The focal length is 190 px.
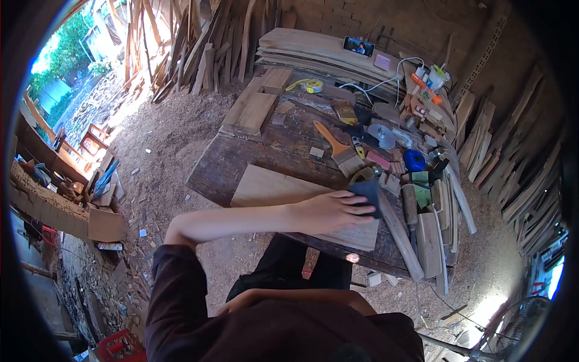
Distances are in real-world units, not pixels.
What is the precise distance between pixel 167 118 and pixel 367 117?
203.6 cm

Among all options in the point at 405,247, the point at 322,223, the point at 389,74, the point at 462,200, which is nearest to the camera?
the point at 322,223

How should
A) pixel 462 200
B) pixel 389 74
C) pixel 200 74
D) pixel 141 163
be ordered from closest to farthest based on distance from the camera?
pixel 462 200 → pixel 389 74 → pixel 141 163 → pixel 200 74

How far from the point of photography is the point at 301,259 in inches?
22.50

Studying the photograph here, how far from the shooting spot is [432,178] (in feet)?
1.397

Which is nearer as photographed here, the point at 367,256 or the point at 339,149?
the point at 367,256

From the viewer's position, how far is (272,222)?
31.8 centimetres

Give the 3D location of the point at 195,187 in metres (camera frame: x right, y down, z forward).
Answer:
(-0.244, 0.009, 0.420)

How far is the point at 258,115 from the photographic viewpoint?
0.467 m

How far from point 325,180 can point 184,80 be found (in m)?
2.307

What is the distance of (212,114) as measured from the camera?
5.245 feet

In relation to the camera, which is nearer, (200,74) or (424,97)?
(424,97)

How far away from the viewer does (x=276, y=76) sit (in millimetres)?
553

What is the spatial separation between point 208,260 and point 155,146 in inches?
49.62

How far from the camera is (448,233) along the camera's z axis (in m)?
0.341

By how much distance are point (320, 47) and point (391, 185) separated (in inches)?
30.44

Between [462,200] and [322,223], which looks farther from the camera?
[462,200]

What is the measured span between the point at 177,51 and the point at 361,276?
329.8cm

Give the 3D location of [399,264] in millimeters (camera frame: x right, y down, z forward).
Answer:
(260, 195, 360)

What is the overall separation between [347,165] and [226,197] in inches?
11.90

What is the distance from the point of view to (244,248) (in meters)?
1.196

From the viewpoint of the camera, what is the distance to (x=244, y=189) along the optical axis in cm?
37.0

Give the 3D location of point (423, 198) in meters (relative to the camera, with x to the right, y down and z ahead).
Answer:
(0.371, 0.042, 0.426)
